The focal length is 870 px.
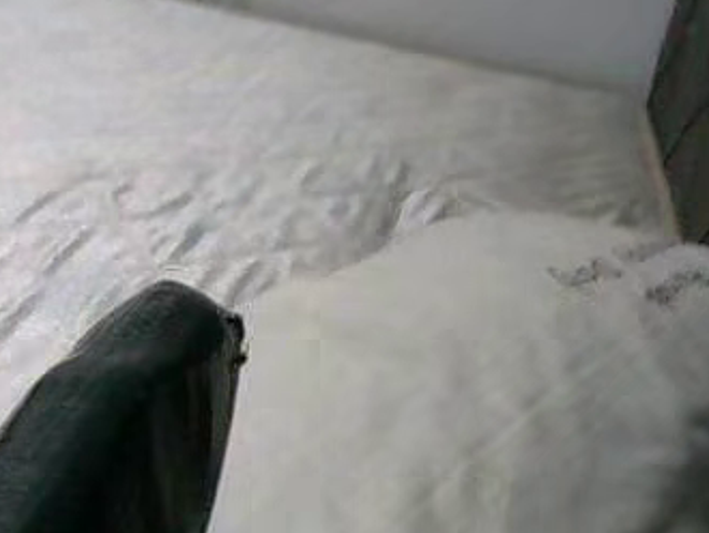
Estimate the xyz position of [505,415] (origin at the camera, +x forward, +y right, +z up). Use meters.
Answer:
(0.417, 0.073, -0.072)

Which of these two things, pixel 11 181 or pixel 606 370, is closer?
pixel 606 370

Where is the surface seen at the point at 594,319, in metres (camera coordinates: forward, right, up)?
(0.496, 0.138, -0.030)

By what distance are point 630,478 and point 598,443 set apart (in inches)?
0.89

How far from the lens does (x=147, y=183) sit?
0.934 metres

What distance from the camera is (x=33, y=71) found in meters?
1.148

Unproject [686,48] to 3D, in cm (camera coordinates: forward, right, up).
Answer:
(116.4, 45.1, 29.8)

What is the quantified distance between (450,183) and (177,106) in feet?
1.156

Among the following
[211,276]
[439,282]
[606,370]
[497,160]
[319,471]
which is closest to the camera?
[319,471]

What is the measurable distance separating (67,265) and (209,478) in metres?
0.729

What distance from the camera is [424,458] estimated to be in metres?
0.390

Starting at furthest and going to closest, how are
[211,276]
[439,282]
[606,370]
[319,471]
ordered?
[211,276] > [439,282] > [606,370] > [319,471]

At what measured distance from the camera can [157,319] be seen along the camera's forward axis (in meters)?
0.089

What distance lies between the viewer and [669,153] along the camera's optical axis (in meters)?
1.119

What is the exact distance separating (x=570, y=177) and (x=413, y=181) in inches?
8.41

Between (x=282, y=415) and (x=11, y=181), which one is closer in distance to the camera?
(x=282, y=415)

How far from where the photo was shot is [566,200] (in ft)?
3.370

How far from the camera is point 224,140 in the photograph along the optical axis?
1048mm

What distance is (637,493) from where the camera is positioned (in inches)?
16.16

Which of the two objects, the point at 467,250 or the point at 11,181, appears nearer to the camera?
the point at 467,250

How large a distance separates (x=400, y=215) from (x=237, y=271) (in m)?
0.211

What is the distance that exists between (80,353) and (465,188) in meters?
0.956

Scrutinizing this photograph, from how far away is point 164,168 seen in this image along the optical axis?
0.967 meters
